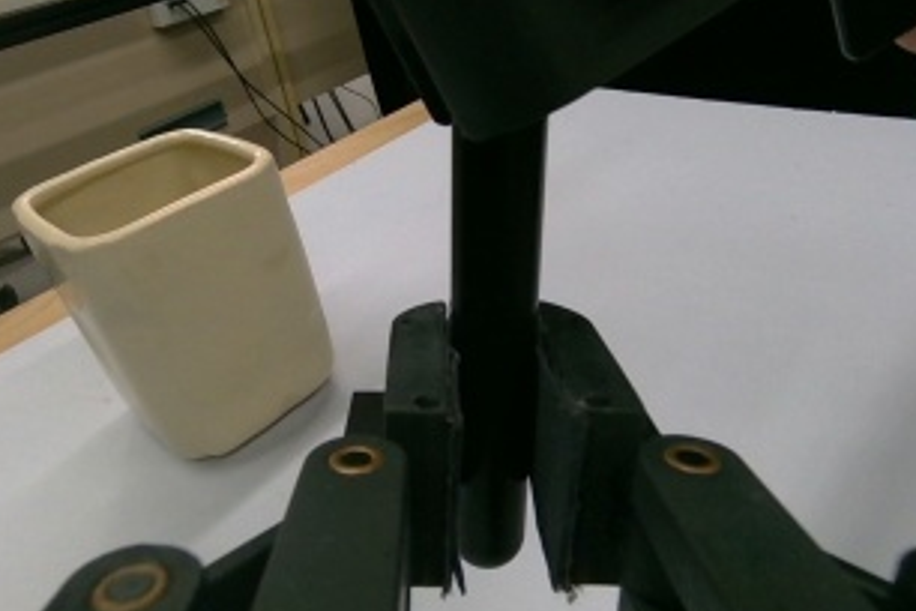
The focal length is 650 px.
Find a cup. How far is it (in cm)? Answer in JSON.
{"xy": [160, 235], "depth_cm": 20.9}
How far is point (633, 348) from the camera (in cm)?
28.1
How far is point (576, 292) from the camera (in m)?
0.321
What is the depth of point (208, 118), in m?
1.474
